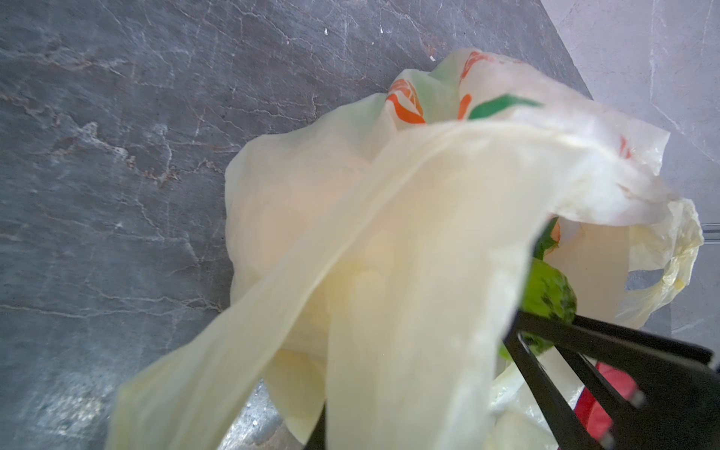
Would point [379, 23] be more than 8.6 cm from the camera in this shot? Yep
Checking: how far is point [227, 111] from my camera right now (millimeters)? ~140 mm
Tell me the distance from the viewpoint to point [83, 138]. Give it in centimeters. ~10.9 cm
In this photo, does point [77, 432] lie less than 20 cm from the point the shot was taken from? Yep
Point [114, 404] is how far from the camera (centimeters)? ~10.6 cm
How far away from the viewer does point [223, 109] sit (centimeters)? ~13.9 cm
